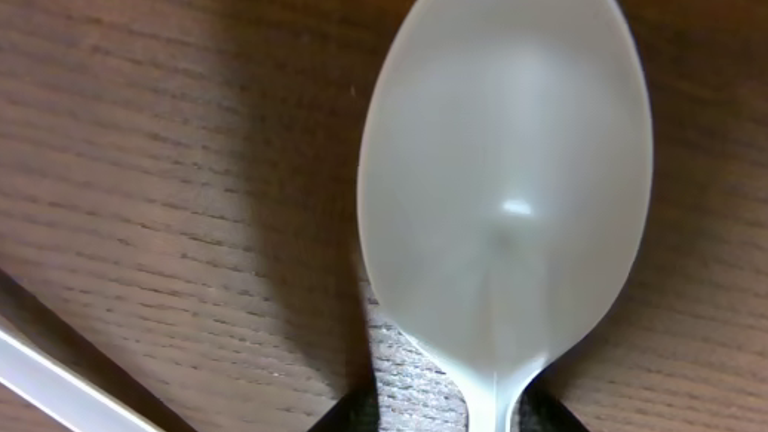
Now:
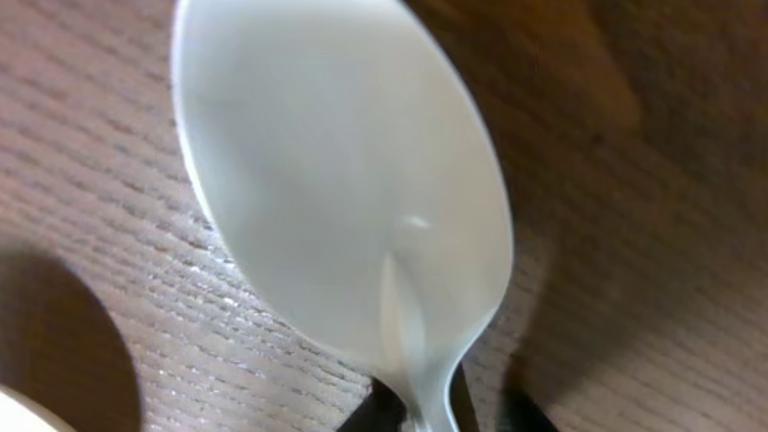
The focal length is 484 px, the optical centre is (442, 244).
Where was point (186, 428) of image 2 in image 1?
out of view
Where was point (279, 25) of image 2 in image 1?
out of view
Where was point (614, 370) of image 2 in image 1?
[118, 193]
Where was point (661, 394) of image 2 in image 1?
[201, 210]
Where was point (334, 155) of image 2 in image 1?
out of view
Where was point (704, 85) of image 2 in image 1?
out of view
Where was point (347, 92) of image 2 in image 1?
out of view
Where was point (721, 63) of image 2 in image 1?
out of view
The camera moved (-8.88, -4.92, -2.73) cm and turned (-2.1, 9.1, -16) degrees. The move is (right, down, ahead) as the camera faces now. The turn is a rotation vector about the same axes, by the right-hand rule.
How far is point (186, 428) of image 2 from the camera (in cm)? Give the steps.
Match in image 1: out of view, so can't triangulate
Depth ~ 10.1 cm
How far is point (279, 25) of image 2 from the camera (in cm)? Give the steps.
Match in image 1: out of view, so can't triangulate
Depth ~ 5.1 cm
